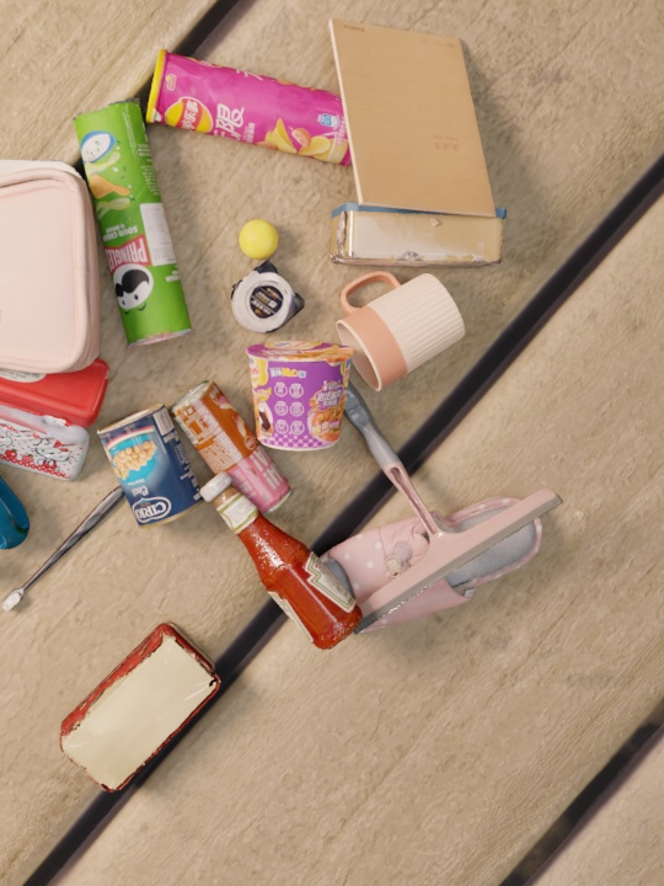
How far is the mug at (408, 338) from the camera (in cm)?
116.9
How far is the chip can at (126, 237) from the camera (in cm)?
112.5
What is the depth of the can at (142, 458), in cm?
115.2
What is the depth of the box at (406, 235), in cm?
115.3
